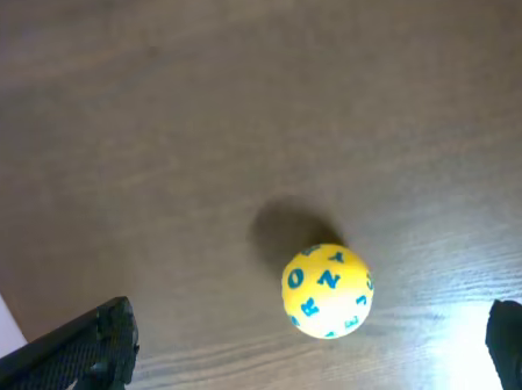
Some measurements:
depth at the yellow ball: 245 millimeters
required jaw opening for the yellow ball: 61 millimeters
